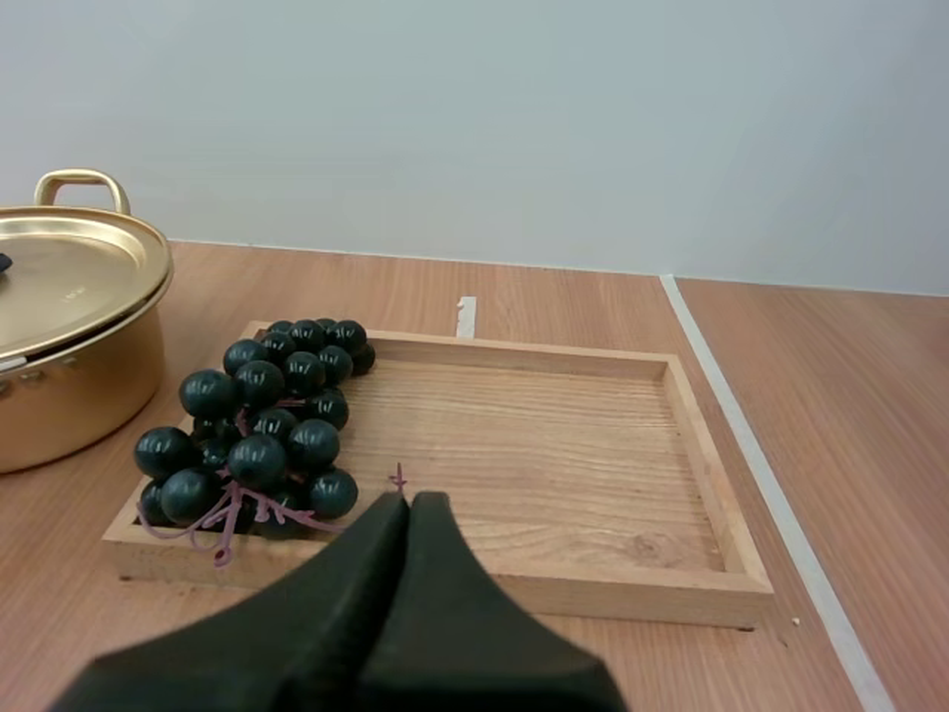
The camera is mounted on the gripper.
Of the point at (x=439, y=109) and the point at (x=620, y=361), the point at (x=620, y=361) is lower.
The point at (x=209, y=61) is 14.0 cm above the tabletop.
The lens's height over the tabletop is 21.8 cm.
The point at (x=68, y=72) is 12.6 cm above the tabletop.
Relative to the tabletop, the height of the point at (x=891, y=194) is 8.3 cm.
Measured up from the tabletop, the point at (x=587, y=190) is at 6.7 cm.
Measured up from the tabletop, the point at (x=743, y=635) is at 0.0 cm.
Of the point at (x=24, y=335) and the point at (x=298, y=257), the point at (x=298, y=257) is lower.
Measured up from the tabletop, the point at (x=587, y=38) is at 17.1 cm.
